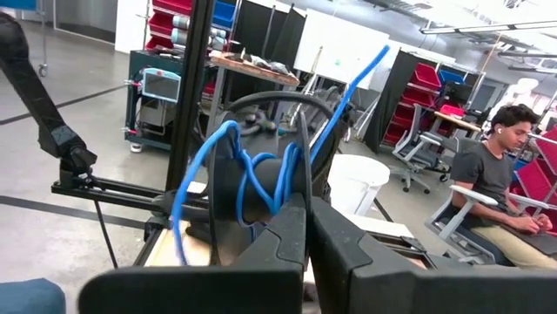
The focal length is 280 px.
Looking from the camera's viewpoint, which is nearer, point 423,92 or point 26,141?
point 26,141

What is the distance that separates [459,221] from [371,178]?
0.611 meters

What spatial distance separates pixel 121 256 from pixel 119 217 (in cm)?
34.4

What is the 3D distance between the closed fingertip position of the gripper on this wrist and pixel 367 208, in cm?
214.6

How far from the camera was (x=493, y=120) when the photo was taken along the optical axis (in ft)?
6.015

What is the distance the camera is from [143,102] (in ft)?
8.064

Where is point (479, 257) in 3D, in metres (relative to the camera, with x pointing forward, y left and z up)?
(1.707, -1.220, -0.607)

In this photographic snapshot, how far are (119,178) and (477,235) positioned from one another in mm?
2477

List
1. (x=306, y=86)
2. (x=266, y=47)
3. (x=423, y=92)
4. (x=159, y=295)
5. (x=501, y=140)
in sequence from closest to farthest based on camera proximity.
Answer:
(x=159, y=295) < (x=501, y=140) < (x=266, y=47) < (x=423, y=92) < (x=306, y=86)

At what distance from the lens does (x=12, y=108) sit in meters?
2.714

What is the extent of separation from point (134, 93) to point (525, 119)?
2.805 metres

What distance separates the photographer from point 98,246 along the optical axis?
1.510 metres

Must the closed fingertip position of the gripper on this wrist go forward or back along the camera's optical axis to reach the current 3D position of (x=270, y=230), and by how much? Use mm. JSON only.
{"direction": "back", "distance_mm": 35}

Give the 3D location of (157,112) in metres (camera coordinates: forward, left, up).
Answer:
(2.511, 1.099, 0.406)

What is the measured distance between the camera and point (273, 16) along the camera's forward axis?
3.780m

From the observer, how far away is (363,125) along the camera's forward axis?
16.563 ft

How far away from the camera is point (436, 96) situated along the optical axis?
4.316 m

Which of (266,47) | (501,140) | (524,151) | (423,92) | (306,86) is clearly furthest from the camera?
(306,86)

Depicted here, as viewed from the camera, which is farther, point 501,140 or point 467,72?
point 467,72

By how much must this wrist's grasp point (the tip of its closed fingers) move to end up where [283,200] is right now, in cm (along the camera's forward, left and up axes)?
(0.9, 0.9, 0.1)

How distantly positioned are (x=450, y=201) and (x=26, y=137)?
332.0 cm

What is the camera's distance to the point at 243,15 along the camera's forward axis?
152.91 inches

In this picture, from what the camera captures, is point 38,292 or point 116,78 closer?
point 38,292

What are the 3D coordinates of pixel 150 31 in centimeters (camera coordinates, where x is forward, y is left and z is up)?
(354.8, 164.8, 160.4)

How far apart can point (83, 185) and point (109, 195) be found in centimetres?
6.5

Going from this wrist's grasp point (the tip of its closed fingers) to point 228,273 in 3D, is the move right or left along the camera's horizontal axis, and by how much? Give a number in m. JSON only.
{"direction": "left", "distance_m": 0.017}

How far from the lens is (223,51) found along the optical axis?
329.4 centimetres
